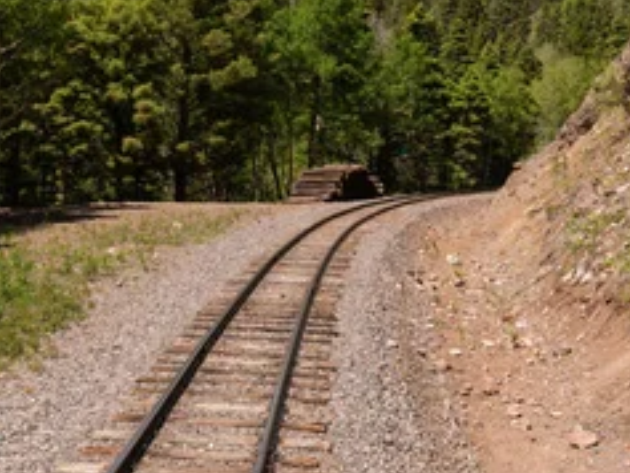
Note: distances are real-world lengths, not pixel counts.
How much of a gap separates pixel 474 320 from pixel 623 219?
117 inches

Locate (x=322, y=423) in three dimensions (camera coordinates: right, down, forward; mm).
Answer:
(73, 2088, 9604)

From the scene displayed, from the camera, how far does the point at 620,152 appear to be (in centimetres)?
1767

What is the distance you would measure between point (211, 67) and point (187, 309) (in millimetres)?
24368

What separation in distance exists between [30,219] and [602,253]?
706 inches

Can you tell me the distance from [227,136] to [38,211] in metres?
12.5

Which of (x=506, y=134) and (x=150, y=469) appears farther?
(x=506, y=134)

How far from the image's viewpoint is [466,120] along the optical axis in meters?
64.2

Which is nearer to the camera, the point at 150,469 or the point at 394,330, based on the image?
the point at 150,469

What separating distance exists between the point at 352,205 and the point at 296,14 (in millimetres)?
16130

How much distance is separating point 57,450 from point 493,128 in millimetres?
62575

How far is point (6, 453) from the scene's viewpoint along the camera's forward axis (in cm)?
873

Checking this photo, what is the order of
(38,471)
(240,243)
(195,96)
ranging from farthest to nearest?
(195,96) > (240,243) > (38,471)

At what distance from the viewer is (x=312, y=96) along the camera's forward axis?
44373mm

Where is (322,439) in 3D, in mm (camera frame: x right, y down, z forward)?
(70, 2190, 9284)

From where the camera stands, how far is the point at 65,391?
10665 millimetres

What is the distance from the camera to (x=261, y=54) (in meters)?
38.1

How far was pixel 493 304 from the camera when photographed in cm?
1606

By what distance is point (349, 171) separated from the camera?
36362 mm

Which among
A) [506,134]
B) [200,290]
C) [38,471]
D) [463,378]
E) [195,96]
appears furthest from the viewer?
[506,134]

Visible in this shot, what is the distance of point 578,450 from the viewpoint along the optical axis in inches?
385

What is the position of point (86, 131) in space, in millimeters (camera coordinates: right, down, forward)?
(-11824, -5423, 43295)

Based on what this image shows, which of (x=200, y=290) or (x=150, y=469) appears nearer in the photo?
(x=150, y=469)
